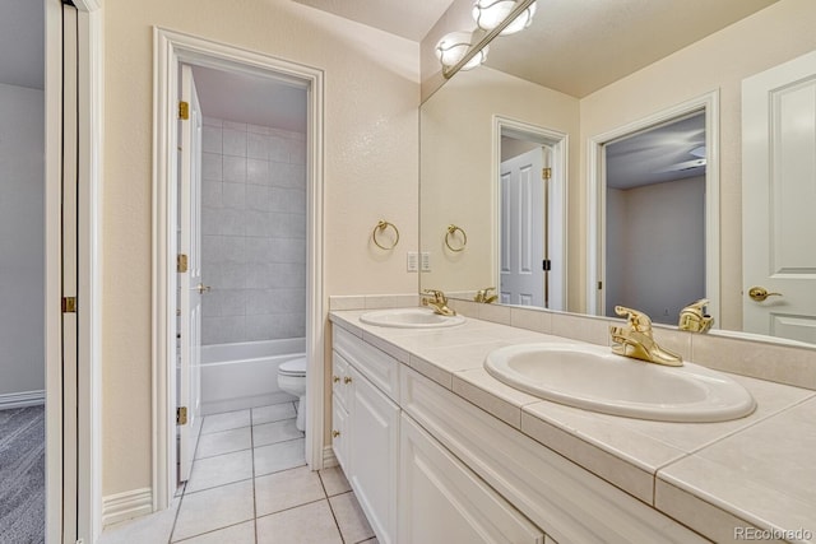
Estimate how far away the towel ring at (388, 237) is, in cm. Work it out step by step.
Edge pixels: (385, 220), (385, 251)
Real size ≈ 16.8 cm
Size in pixels = 251 - 220 = 31 px
Focal length ≈ 340 px
Distance = focal length × real size / size in pixels = 340 × 16.8 / 31 = 184.3 cm
